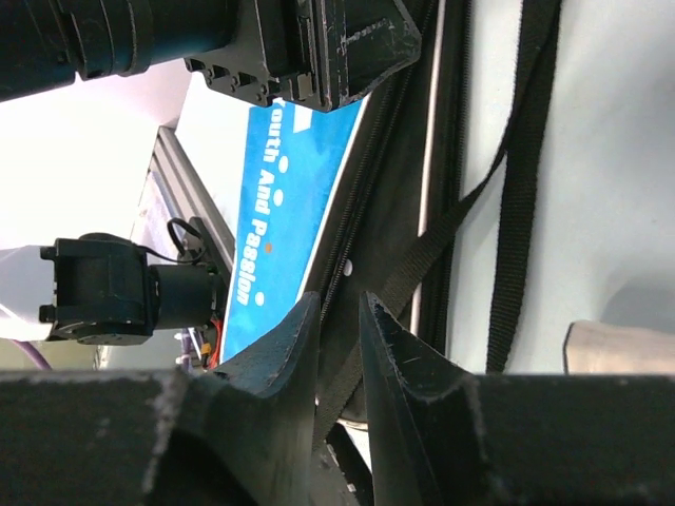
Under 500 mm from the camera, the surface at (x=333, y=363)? Yes
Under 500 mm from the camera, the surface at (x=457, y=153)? Yes
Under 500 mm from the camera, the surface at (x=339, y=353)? Yes
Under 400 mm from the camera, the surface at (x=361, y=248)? Yes
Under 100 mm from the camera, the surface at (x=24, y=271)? No
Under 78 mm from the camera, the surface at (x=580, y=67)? No
